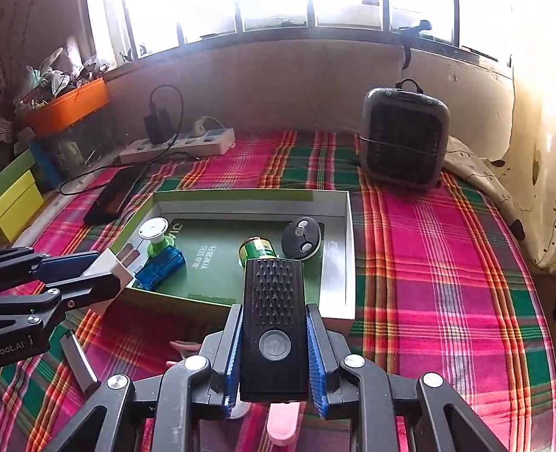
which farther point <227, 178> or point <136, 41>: point <136, 41>
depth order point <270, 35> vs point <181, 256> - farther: point <270, 35>
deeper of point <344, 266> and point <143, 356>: point <344, 266>
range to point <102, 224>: 33 cm
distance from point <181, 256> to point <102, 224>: 18 cm
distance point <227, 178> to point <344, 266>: 23 cm
